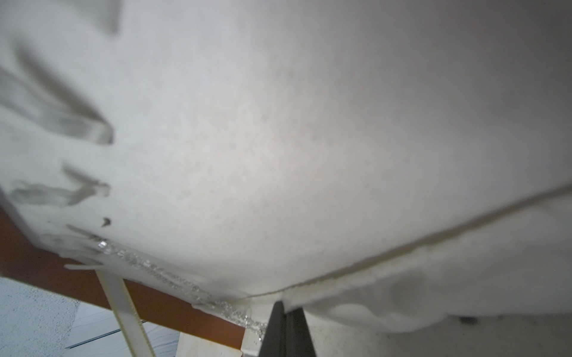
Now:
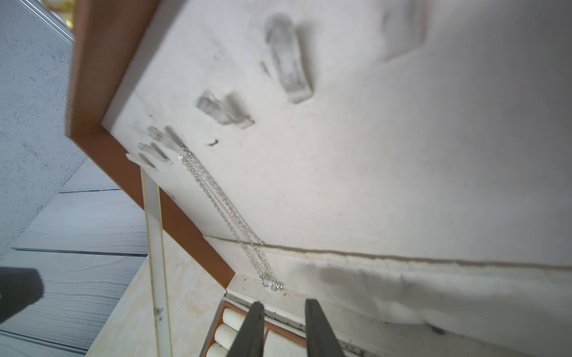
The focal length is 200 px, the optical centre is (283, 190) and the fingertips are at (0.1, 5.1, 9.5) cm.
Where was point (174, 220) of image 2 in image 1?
[154, 304]
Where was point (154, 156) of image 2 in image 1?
[90, 253]
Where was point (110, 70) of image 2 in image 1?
out of view
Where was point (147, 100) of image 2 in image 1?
[30, 209]
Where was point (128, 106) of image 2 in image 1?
[28, 221]
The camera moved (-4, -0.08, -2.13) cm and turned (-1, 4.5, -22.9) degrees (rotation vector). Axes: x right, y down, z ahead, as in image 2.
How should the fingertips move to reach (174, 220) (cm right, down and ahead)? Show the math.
Same point in image 1: (154, 304)
Lens distortion: small
Corrected for the turn = (154, 304) rotated by (1, -4.5, 22.9) degrees = (95, 241)
Disparity in x = 95 − 174 = -79 px
Pixels from centre = 95 − 283 = -188 px
Depth = (focal length × move right − pixels from centre × move ahead) ÷ disparity = (200 × (-4) − (-188) × (-2.13)) ÷ (-79) = (-800 − 400.44) ÷ (-79) = -1200.44 ÷ (-79) = 15.2 cm
Right of the camera ≈ -8.2 cm
Down from the camera ≈ 2.1 cm
Offset = (right, down, depth) − fingertips = (-8.2, 2.1, 15.2) − (0.1, 5.1, 9.5) = (-8.3, -3.0, 5.7) cm
Would closing now pinch that exact spot? no
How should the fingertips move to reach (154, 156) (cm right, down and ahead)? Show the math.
Same point in image 1: (90, 253)
Lens distortion: small
Corrected for the turn = (90, 253) rotated by (1, -4.5, 22.9) degrees = (48, 165)
Disparity in x = 48 − 154 = -106 px
Pixels from centre = 48 − 283 = -235 px
Depth = (focal length × move right − pixels from centre × move ahead) ÷ disparity = (200 × (-4) − (-235) × (-2.13)) ÷ (-106) = (-800 − 500.55) ÷ (-106) = -1300.55 ÷ (-106) = 12.3 cm
Right of the camera = (x − centre x) × depth ÷ focal length = (154 − 283) × 12.3 ÷ 200 = -7.9 cm
Down from the camera = (y − centre y) × depth ÷ focal length = (156 − 190) × 12.3 ÷ 200 = -2.1 cm
Offset = (right, down, depth) − fingertips = (-7.9, -2.1, 12.3) − (0.1, 5.1, 9.5) = (-8.0, -7.2, 2.8) cm
Would closing now pinch that exact spot? no
